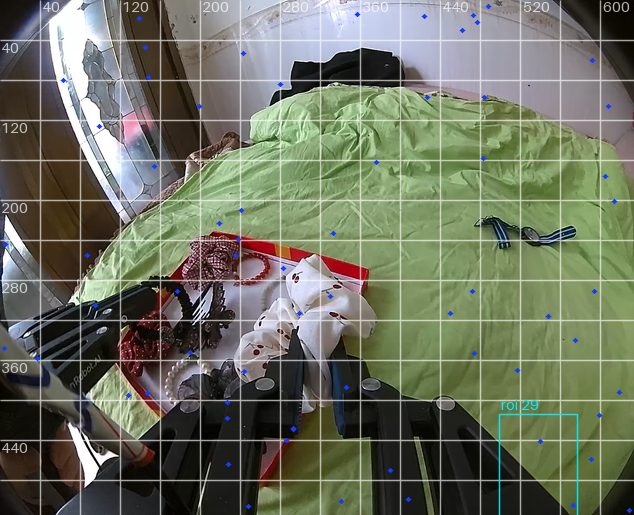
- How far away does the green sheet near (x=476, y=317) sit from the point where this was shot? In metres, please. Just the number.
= 0.237
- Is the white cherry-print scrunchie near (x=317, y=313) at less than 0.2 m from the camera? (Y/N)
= Y
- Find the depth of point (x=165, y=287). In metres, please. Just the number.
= 0.164
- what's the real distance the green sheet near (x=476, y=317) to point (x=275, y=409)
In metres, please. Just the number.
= 0.265
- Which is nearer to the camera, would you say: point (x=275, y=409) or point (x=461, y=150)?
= point (x=275, y=409)
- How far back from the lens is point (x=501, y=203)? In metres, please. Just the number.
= 0.342
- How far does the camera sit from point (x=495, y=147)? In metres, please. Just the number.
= 0.323
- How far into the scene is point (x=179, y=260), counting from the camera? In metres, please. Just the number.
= 0.387
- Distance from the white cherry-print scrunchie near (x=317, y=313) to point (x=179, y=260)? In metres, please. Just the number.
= 0.371
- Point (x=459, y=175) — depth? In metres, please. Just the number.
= 0.385
